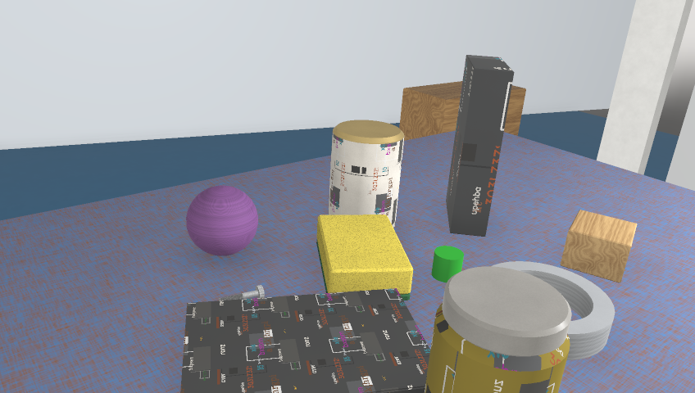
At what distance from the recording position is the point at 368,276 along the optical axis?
46.5 centimetres

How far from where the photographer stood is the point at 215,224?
49.5 centimetres

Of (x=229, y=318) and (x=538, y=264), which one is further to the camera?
(x=538, y=264)

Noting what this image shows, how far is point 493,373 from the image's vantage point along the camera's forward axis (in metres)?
0.27

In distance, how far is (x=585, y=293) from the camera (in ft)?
1.53

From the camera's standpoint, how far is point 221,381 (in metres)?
0.36

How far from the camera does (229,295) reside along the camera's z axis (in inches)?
18.56

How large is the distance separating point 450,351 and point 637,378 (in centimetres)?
20.5

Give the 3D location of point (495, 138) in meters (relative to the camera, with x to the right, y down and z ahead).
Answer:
(0.149, -0.058, 0.562)

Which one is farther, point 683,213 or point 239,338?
point 683,213

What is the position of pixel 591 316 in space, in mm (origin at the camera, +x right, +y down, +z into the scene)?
(190, 93, 433)

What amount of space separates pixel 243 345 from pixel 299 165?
41.4 centimetres

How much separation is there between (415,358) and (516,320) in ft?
0.43

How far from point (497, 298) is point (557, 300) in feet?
0.10

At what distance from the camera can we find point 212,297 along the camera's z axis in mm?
468

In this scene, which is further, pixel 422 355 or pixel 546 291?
pixel 422 355

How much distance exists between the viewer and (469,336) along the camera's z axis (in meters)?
0.28

